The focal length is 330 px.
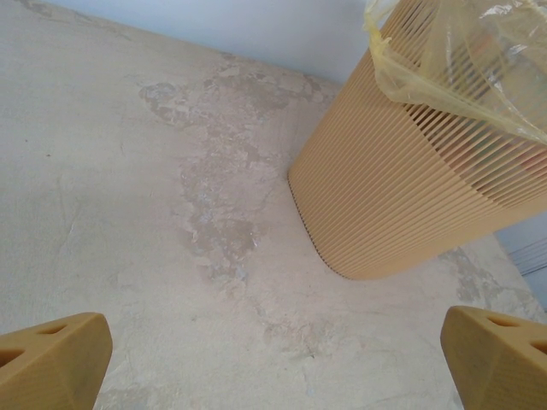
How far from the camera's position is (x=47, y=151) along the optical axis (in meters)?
0.331

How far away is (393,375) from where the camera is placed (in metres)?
0.372

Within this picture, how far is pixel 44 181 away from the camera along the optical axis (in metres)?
0.314

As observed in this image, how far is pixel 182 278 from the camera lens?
1.061 ft

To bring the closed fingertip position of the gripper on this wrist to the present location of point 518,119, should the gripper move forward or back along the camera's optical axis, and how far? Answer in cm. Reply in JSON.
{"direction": "forward", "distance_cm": 12.0}

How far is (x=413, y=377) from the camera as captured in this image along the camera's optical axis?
15.05 inches

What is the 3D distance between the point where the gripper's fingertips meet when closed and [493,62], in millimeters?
227

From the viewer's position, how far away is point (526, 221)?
672mm

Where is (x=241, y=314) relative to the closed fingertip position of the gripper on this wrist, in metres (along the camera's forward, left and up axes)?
(0.237, 0.029, -0.077)

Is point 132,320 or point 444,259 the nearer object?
point 132,320

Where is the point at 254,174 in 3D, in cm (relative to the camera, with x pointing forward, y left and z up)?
(44.5, 2.1, 3.7)

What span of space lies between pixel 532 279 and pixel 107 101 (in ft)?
2.672

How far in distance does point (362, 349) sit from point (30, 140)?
0.415 meters

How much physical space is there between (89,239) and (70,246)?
0.016m

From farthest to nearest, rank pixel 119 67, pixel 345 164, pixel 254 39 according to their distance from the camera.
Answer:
pixel 254 39, pixel 119 67, pixel 345 164

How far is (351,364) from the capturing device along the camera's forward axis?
0.356 metres

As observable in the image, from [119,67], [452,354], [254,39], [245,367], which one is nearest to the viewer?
[452,354]

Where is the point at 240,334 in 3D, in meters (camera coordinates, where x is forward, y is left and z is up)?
(0.319, 0.028, -0.126)

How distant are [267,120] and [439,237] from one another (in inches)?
12.12

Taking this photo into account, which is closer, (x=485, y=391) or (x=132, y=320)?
(x=485, y=391)

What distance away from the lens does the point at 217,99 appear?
49.5 centimetres

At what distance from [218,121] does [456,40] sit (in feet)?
1.032

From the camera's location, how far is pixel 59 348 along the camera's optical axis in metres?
0.074

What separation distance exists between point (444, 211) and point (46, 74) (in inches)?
17.65

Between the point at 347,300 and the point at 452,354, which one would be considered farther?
the point at 347,300

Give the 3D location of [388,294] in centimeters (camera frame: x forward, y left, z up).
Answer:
(43.6, -15.6, -12.0)

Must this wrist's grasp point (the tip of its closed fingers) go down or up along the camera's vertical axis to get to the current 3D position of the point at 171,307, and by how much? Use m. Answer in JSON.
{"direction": "down", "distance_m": 0.062}
